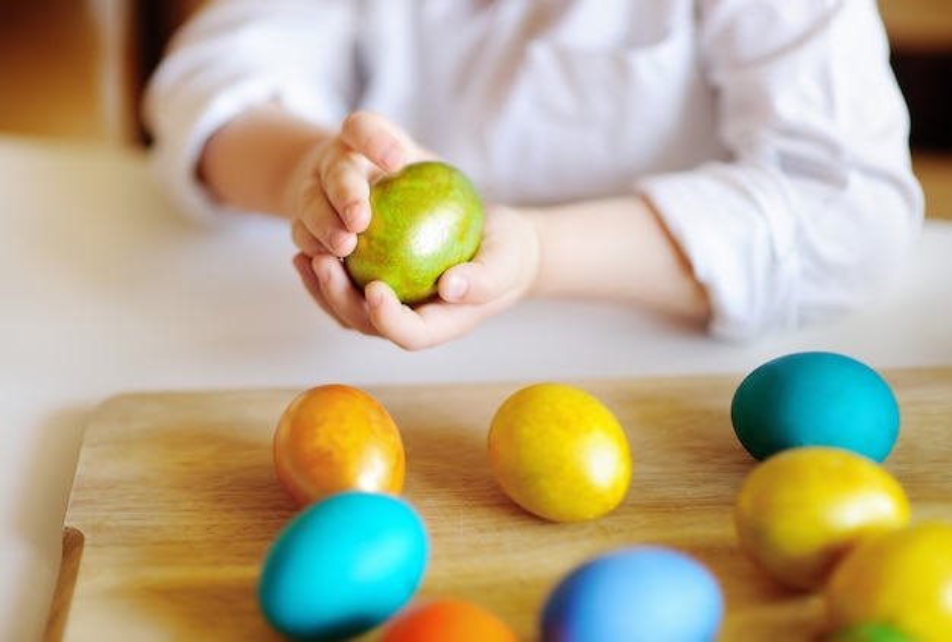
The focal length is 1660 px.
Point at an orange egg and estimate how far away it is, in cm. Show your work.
Location: (336, 444)
Opposite edges: (274, 441), (402, 448)
Size in the image = √((402 - 274)² + (448 - 441)²) = 128 px
True size ≈ 4.3 cm
Depth = focal length × true size / size in the image = 1660 × 4.3 / 128 = 55.8 cm
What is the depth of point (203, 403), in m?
0.648
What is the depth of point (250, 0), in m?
0.862
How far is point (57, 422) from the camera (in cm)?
66.0
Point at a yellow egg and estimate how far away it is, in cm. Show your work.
Location: (814, 511)
Opposite edges: (739, 537), (898, 481)
Size in the image = √((898 - 739)² + (537 - 481)²) = 169 px
True size ≈ 5.3 cm
Depth = focal length × true size / size in the image = 1660 × 5.3 / 169 = 52.1 cm
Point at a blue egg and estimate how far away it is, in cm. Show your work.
Location: (342, 566)
Opposite edges: (265, 616), (418, 518)
Size in the image = √((418 - 265)² + (616 - 518)²) = 182 px
True size ≈ 5.5 cm
Depth = focal length × true size / size in the image = 1660 × 5.5 / 182 = 50.2 cm
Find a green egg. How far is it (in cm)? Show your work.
Location: (815, 406)
Opposite edges: (732, 403), (898, 409)
Size in the image = √((898 - 732)² + (409 - 403)²) = 166 px
True size ≈ 5.8 cm
Depth = focal length × true size / size in the image = 1660 × 5.8 / 166 = 58.0 cm
